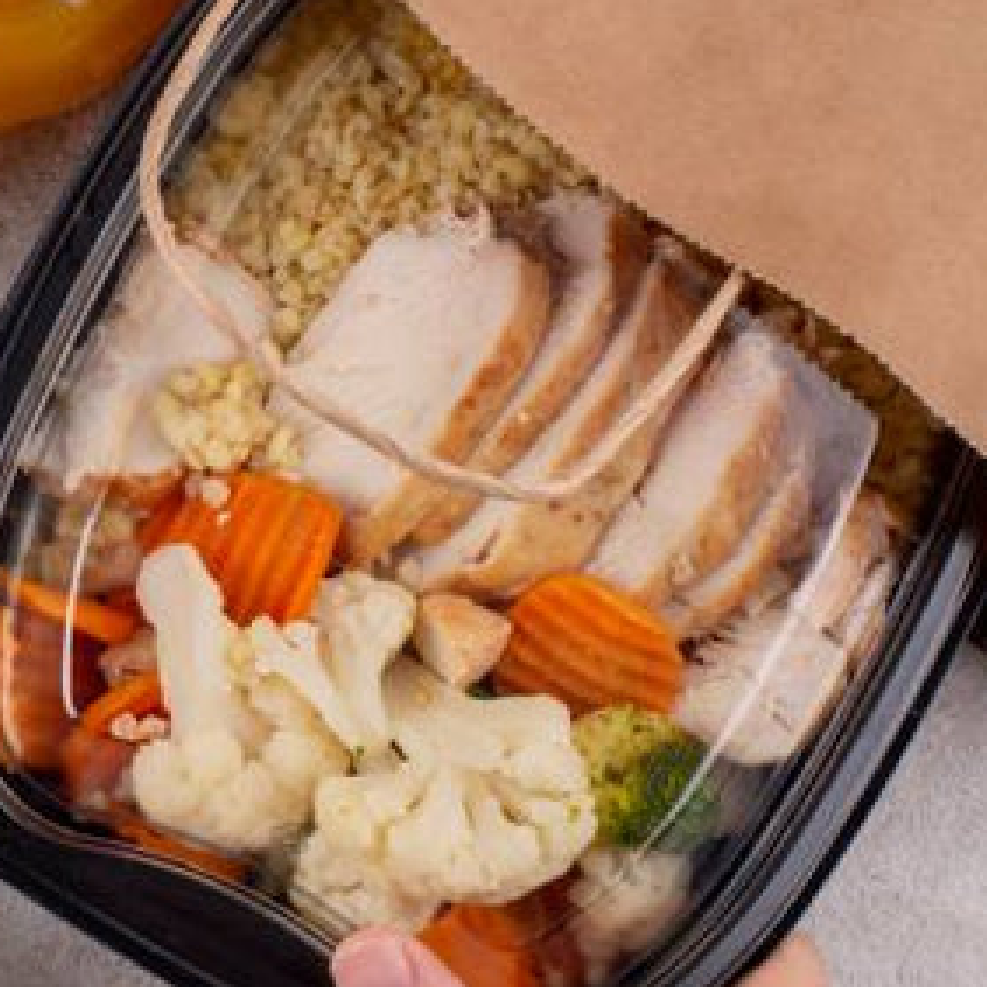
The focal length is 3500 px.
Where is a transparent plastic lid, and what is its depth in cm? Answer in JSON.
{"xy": [439, 530], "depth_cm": 57.6}
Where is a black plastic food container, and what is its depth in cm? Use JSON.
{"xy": [246, 925], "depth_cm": 58.5}
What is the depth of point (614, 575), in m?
0.574
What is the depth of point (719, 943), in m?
0.579
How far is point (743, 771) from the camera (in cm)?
57.7
